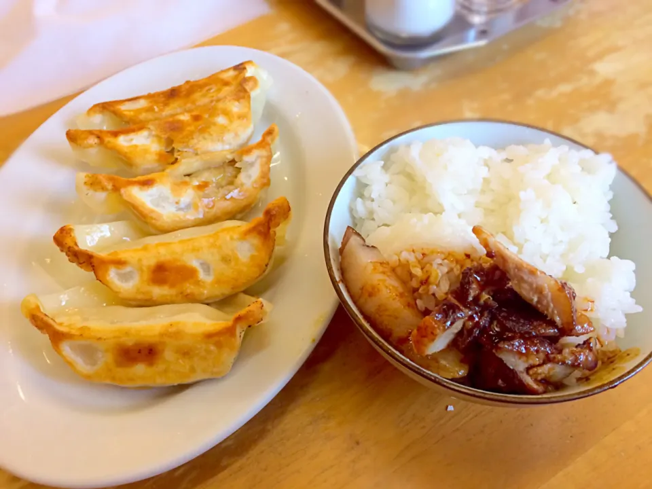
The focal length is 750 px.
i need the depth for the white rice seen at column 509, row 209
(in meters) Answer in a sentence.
The camera is separated from the white rice seen at column 509, row 209 by 0.283 m.
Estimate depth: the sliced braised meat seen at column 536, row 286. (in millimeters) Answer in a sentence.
The distance from the camera to the sliced braised meat seen at column 536, row 286 is 233 mm.
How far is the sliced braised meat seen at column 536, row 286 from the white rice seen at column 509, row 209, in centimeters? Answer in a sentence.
The sliced braised meat seen at column 536, row 286 and the white rice seen at column 509, row 209 sit about 5.7 cm from each other.
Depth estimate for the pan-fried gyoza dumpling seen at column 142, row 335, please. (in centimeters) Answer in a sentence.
The depth of the pan-fried gyoza dumpling seen at column 142, row 335 is 26.7 cm.
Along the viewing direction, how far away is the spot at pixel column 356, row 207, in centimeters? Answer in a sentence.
The spot at pixel column 356, row 207 is at a depth of 28.8 cm.
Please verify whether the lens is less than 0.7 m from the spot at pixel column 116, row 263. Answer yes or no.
yes
